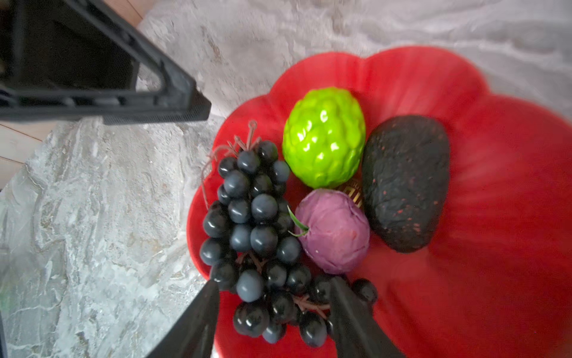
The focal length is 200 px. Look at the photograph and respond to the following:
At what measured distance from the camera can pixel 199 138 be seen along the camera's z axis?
27.5 centimetres

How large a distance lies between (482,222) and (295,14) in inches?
12.44

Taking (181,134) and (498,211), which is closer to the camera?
(498,211)

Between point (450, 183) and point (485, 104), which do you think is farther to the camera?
point (450, 183)

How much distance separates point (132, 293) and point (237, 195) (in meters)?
0.20

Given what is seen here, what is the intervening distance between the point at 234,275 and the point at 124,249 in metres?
0.20

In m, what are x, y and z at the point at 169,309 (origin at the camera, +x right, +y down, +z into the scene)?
(-0.107, 0.130, 0.207)

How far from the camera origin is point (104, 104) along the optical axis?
0.286 ft

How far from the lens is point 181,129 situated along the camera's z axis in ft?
0.96

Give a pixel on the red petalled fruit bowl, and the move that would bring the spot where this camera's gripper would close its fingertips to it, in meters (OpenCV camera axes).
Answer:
[495,185], offset (0.149, -0.044, 0.038)

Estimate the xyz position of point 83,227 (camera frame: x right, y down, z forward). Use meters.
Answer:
(-0.276, 0.071, 0.292)

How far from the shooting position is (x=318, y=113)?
0.453ft

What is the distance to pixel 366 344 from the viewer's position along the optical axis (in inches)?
2.37

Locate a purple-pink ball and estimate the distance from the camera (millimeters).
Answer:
(334,230), 129 millimeters

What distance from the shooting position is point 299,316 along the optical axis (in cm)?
13.8

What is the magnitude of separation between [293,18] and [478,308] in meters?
0.35

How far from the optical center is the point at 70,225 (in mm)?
303

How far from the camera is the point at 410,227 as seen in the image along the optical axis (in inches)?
4.90

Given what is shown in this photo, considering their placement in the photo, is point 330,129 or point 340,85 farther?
point 340,85
